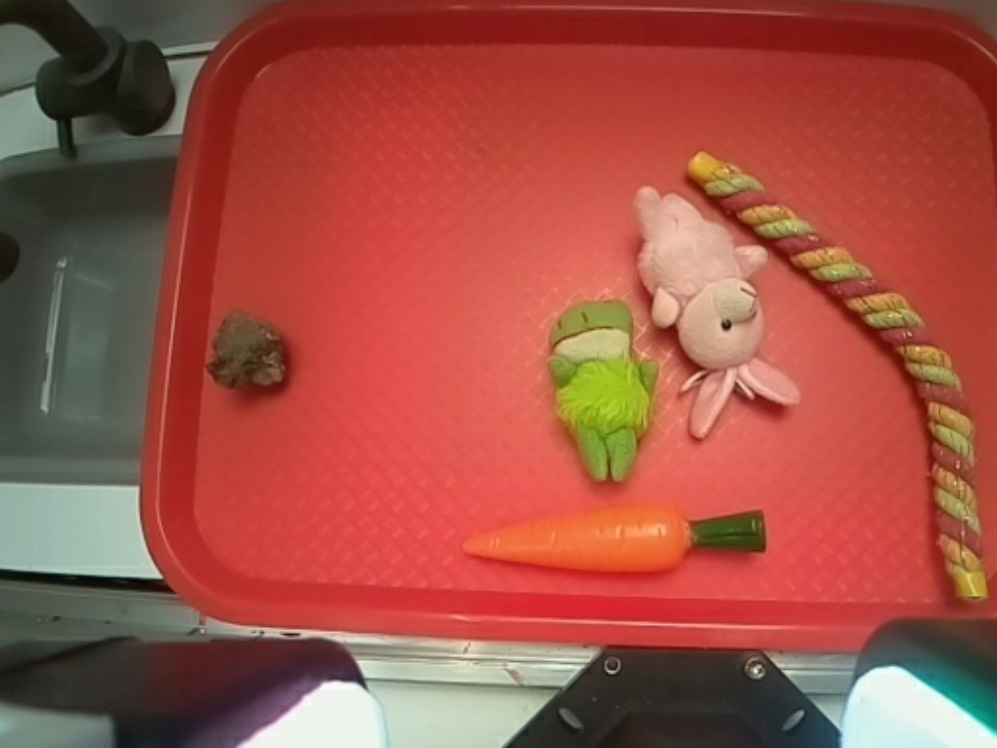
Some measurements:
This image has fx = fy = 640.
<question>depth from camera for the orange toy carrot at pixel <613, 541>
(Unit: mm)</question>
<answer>It's 266 mm away.</answer>
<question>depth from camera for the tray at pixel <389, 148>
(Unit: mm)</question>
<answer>It's 311 mm away.</answer>
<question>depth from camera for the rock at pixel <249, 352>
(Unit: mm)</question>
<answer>It's 283 mm away.</answer>
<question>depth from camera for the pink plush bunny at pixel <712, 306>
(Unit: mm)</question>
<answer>It's 269 mm away.</answer>
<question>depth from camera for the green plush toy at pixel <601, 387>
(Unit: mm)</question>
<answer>It's 265 mm away.</answer>
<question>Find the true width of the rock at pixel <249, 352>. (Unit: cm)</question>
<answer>3.3 cm, roughly.</answer>
